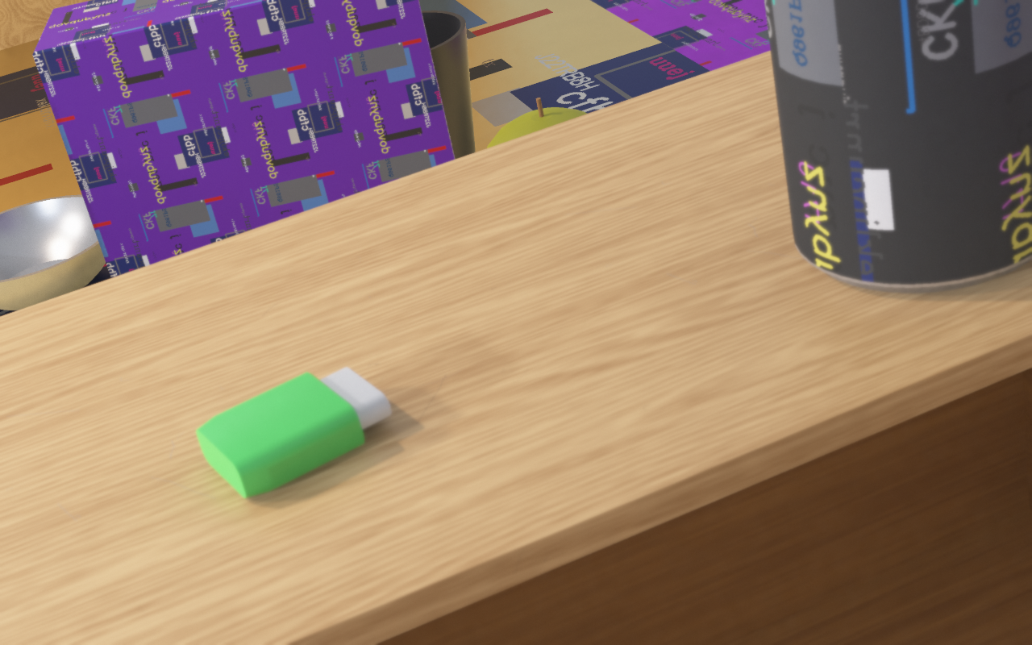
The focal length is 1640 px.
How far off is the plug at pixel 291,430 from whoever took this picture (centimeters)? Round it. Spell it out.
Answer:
forty-two centimetres
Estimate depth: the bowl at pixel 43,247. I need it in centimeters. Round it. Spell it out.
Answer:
one hundred one centimetres
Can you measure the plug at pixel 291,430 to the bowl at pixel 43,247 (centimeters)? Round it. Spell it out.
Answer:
sixty-four centimetres
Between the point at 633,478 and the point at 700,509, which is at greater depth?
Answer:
the point at 700,509
